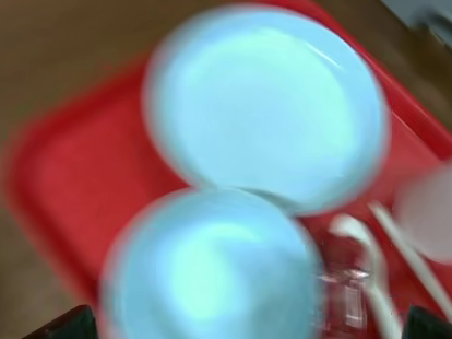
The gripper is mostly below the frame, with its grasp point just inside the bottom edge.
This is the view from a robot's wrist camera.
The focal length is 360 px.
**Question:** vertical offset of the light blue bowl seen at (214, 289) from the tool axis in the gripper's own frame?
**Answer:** 8.9 cm down

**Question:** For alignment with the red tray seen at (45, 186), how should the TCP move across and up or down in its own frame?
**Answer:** 14.7 cm left, then 3.0 cm down

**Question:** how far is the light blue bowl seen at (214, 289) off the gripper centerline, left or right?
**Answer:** 2.6 cm left

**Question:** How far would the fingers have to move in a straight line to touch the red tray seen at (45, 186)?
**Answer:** approx. 21.6 cm

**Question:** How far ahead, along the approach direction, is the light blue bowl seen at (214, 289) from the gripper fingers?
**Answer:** approx. 11.8 cm

